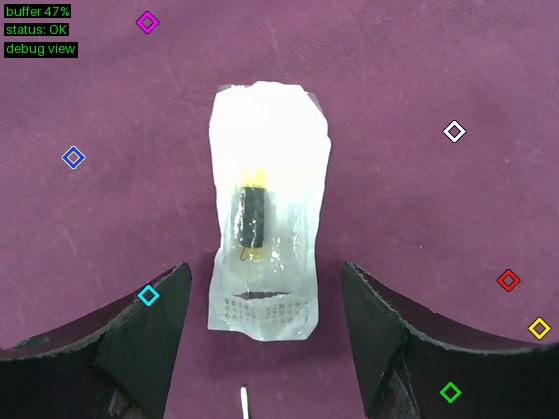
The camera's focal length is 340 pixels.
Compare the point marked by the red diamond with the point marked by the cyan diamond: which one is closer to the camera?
the point marked by the cyan diamond

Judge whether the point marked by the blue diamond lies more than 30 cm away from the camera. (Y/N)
N

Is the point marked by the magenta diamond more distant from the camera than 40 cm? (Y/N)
N

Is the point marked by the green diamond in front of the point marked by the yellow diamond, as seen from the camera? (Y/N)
Y

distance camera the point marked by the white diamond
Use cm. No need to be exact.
15 cm

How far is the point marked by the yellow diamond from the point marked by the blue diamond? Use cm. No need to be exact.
23 cm

